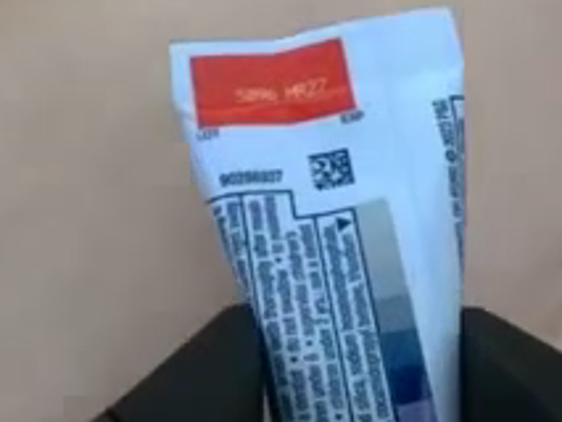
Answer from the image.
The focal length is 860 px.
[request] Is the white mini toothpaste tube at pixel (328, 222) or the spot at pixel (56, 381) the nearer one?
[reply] The white mini toothpaste tube at pixel (328, 222)
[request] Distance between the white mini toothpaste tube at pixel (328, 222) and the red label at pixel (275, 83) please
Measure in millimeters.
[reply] Around 17 millimetres
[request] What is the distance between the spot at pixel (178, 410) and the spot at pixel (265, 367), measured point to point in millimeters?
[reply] Around 20 millimetres
